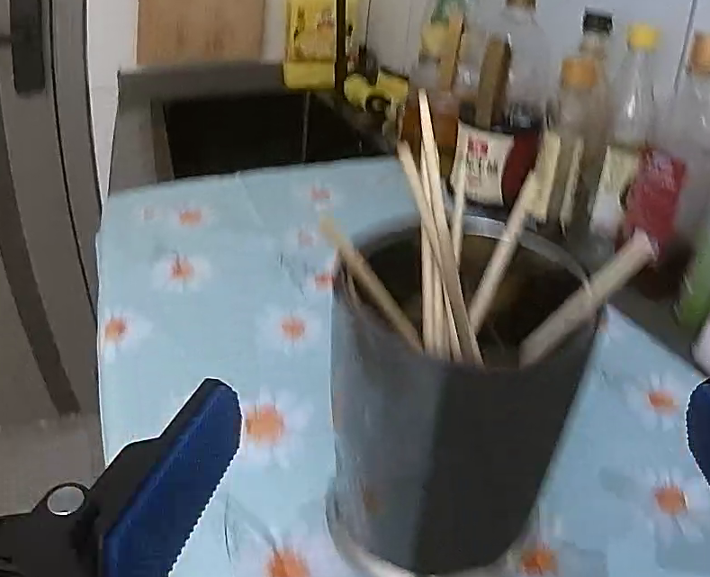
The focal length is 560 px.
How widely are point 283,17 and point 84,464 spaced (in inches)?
46.84

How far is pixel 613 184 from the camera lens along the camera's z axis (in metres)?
0.491

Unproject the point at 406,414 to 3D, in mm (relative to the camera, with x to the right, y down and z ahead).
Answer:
(17, 44, 192)

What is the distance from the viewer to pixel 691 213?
0.435 meters

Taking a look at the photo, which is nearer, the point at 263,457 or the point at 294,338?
the point at 263,457

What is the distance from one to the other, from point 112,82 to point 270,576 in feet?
3.316

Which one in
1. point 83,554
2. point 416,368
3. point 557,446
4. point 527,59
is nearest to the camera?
point 83,554

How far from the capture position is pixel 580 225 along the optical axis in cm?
54.1

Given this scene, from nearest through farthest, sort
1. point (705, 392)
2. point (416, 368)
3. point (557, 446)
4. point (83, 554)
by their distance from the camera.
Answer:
point (83, 554) < point (705, 392) < point (416, 368) < point (557, 446)

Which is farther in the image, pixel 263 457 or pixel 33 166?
pixel 33 166

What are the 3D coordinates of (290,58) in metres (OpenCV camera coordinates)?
(-0.142, -0.452, 1.039)

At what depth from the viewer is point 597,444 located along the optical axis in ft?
1.118

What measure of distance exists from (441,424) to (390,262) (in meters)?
0.081

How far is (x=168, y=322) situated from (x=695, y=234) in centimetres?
47.3

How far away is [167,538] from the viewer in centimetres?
8.5

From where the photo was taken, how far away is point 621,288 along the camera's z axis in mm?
506

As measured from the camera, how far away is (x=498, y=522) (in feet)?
0.759

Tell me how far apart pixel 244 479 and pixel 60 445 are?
1.310m

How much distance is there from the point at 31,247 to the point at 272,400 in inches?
40.03

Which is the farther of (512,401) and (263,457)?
(263,457)

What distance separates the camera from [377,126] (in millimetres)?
869

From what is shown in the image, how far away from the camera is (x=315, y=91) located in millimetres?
1049

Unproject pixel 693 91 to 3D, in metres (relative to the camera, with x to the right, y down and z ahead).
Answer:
(0.292, -0.170, 0.397)
